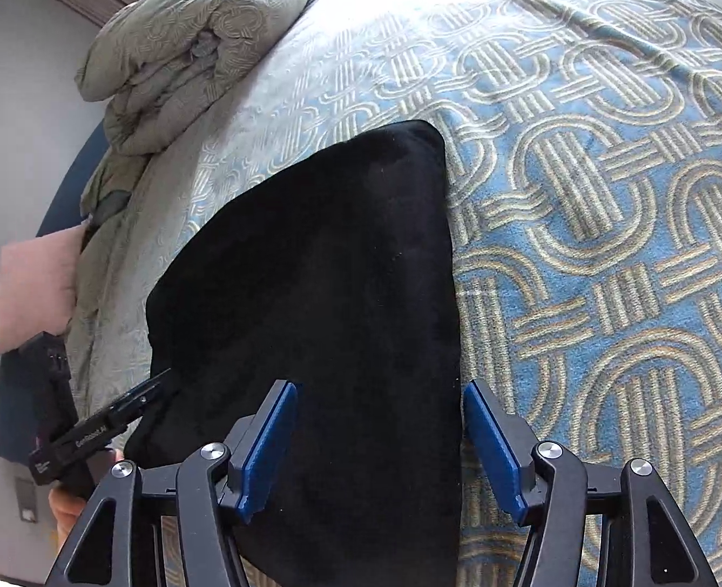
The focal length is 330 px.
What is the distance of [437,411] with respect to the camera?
4.92 inches

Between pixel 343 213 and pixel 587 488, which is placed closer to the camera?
pixel 587 488

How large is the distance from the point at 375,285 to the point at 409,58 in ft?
0.72

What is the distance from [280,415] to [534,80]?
22.3 centimetres

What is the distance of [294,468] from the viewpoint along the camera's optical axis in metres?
0.15

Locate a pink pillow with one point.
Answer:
[34,288]

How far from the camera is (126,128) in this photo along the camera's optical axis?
2.355 ft

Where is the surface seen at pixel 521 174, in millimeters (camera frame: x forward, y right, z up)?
(144, 79, 60)

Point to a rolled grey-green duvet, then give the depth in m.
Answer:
(190, 39), 0.470 m

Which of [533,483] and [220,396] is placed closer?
[533,483]

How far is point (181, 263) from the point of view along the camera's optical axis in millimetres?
237

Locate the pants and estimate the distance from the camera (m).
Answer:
(325, 298), 0.177 m

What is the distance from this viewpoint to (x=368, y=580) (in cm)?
10.8

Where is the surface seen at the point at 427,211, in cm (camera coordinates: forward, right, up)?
(15.8, 3.2, 4.0)

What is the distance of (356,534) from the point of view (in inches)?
4.76

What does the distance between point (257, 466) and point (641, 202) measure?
0.564 ft

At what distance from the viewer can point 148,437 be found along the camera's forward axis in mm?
218

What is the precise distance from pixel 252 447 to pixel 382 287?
9.7 cm

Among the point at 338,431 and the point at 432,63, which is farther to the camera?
the point at 432,63

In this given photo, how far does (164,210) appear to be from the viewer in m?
0.51
